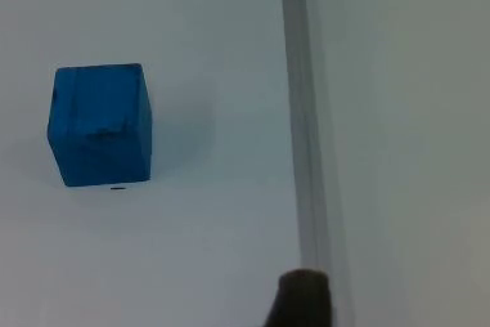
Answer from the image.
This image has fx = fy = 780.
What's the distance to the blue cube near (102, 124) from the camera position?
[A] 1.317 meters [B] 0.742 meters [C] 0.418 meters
[C] 0.418 meters

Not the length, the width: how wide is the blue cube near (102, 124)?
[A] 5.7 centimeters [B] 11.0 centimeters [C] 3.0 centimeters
[A] 5.7 centimeters

